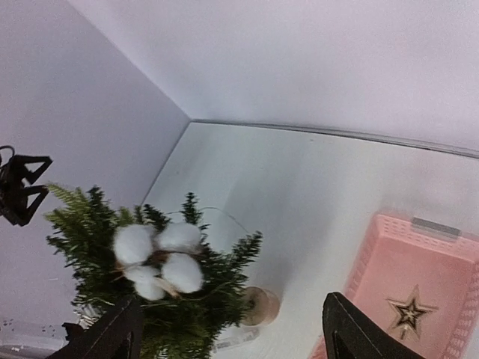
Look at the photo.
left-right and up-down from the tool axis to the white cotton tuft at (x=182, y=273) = Left 3.6 centimetres and down 5.3 centimetres
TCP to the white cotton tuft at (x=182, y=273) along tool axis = 7.0 centimetres
